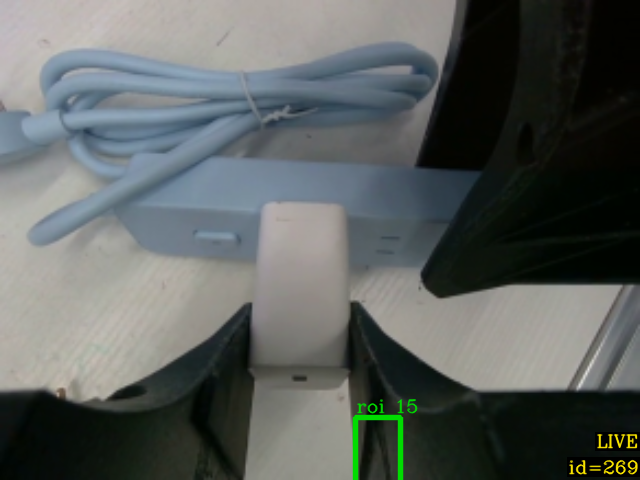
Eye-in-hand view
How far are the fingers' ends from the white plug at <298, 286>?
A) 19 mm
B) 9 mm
A
